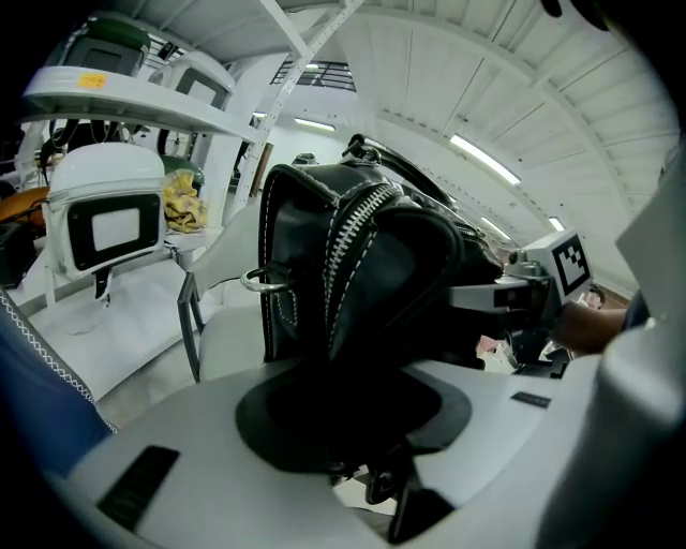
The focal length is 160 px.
(1) What depth does the camera see the spot at column 234, row 251 at?
Solution: ~19.2 in
(2) What depth does the camera see the spot at column 200, row 205 at?
Solution: ~19.9 in
(3) What depth does the camera see the spot at column 250, row 337 at?
Solution: ~18.2 in
(4) What depth does the camera see the spot at column 202, row 205 at?
Solution: ~20.1 in
(5) What depth does the camera see the spot at column 429, row 167 at?
Solution: ~144.0 in
(6) What depth does the camera see the spot at column 323, row 128 at?
Solution: ~133.9 in
(7) Roughly how far is the spot at column 429, row 167 from the spot at column 202, row 205 in the actual scene?
Solution: ~198.1 in
(8) Give the depth of the spot at column 331, row 128 relative to the camera.
Solution: ~130.7 in
